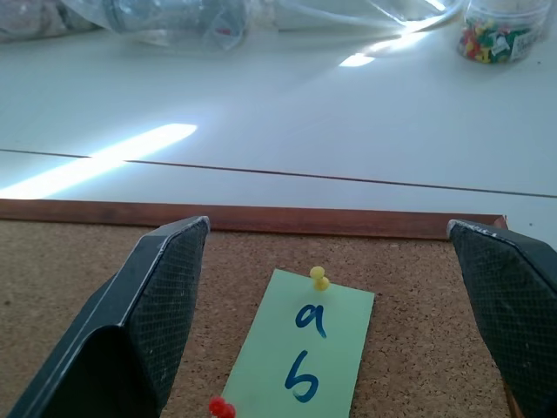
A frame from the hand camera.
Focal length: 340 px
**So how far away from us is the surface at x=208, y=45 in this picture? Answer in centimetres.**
~39.9 cm

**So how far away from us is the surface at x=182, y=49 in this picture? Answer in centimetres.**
~40.6 cm

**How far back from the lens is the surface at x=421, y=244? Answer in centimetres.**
~18.4 cm

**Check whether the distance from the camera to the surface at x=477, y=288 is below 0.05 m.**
no

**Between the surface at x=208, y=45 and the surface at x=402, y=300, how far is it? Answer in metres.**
~0.360 m

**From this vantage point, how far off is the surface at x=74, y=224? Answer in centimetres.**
~22.4 cm

